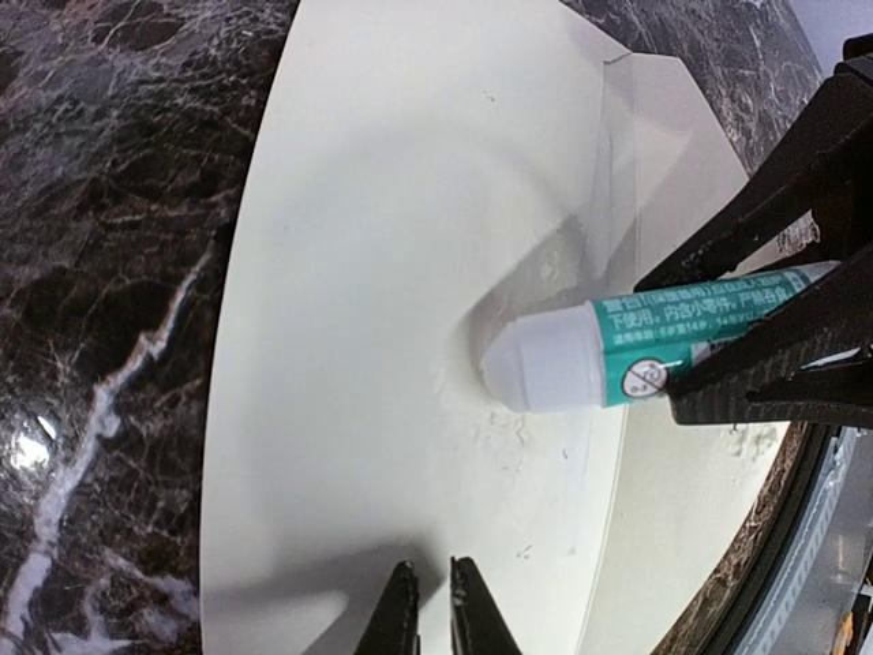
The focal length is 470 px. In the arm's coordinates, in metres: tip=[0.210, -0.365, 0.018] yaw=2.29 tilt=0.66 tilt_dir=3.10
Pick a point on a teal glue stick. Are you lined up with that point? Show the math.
Teal glue stick: at (610, 351)
Where the gripper would land, going straight down: (426, 570)
Error right in the image ≈ 0.025 m
Error up in the image ≈ 0.048 m
Image right, in the arm's axes = (cos(yaw), sin(yaw)) = (cos(2.29), sin(2.29)) = (-0.659, 0.752)
Image up, in the arm's axes = (-sin(yaw), cos(yaw)) = (-0.752, -0.659)
Move = error right · image right + error up · image up = 0.025 · (-0.659, 0.752) + 0.048 · (-0.752, -0.659) = (-0.053, -0.013) m
Goal = tip + move = (0.210, -0.365) + (-0.053, -0.013) = (0.157, -0.378) m
Distance to move = √((-0.053)² + (-0.013)²) = 0.055 m
Lined up (within 0.02 m)? 0.055 ≥ 0.02, so no
